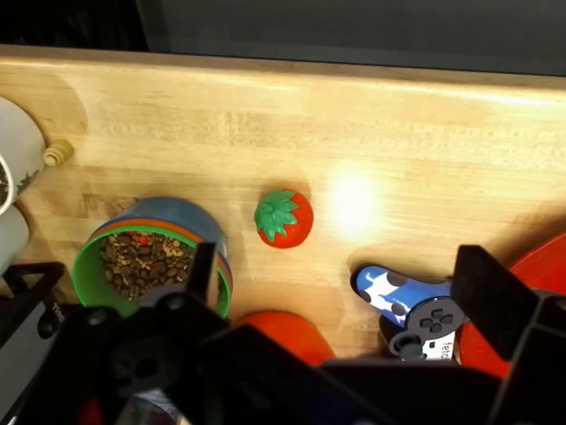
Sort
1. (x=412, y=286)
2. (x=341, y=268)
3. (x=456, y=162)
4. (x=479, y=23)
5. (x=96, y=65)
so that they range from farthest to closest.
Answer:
(x=479, y=23) → (x=341, y=268) → (x=412, y=286) → (x=456, y=162) → (x=96, y=65)

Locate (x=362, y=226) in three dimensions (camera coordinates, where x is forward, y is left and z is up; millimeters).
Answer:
(354, -64, -12)

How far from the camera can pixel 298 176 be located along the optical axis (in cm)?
33.1

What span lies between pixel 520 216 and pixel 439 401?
29.9 centimetres

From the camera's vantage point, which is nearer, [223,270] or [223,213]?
[223,270]

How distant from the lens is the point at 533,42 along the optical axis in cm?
117.3

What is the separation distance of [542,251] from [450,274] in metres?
0.072

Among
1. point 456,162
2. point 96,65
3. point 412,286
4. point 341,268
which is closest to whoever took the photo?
point 96,65

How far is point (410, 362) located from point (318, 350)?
308 mm

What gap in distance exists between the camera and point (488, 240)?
355 millimetres

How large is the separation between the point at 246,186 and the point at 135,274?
116mm

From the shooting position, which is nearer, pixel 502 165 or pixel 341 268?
pixel 502 165

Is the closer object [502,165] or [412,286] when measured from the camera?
[502,165]

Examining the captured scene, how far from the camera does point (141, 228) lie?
0.290m

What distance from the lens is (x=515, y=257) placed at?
36.3cm

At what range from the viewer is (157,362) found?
0.362 feet

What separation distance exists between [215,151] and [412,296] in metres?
0.187

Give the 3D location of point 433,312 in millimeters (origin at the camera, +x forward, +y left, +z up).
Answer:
(340, -115, -77)

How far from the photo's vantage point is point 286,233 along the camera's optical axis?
0.307m

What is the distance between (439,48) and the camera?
1191 millimetres

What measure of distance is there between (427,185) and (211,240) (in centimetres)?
16.8

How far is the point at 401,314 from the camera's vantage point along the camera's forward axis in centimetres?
34.4

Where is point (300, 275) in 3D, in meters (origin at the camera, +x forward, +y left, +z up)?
(0.386, -0.016, -0.056)
